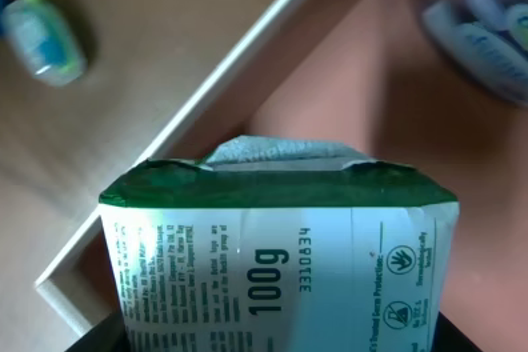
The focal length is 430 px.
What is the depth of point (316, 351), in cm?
7.0
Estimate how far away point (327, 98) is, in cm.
19.5
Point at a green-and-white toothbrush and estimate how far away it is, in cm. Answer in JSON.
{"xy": [42, 38], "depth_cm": 19.0}
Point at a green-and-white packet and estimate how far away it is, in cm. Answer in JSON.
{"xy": [282, 238], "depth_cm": 6.4}
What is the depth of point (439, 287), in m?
0.067
